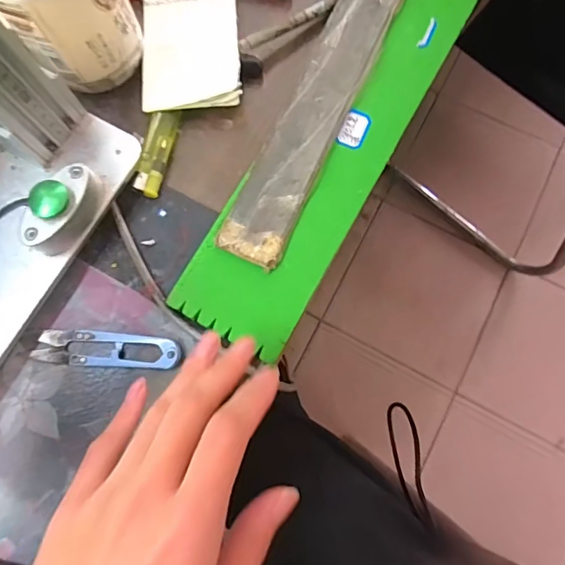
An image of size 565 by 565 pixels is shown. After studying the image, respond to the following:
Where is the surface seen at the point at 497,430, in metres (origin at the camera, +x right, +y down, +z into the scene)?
(0.430, 0.293, 0.957)

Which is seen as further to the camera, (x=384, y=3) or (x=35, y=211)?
(x=384, y=3)

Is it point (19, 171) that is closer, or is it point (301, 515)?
point (19, 171)

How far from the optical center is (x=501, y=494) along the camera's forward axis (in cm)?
91.7

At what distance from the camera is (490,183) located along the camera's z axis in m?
1.149

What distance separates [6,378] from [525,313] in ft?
3.187

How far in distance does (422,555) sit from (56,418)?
312 mm

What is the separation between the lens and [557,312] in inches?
39.13

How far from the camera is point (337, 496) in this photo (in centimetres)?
40.7

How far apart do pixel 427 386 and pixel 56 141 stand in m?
0.858

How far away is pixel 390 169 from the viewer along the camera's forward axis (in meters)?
1.018

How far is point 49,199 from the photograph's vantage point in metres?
0.275

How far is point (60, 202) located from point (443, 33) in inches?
11.61

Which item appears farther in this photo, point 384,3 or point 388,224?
point 388,224

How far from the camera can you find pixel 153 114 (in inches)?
13.03

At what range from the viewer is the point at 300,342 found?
3.174 ft

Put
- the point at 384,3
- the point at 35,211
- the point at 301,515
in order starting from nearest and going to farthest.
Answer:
the point at 35,211 < the point at 384,3 < the point at 301,515

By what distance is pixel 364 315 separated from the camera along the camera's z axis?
3.283 ft

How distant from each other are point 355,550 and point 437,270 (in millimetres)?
721

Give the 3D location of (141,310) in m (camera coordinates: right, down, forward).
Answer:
(-0.095, 0.018, 0.316)

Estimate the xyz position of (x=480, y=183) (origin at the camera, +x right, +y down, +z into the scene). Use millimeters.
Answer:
(498, -253, 1163)

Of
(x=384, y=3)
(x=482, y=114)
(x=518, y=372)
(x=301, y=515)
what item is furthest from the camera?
(x=482, y=114)

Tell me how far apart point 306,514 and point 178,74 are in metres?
0.359
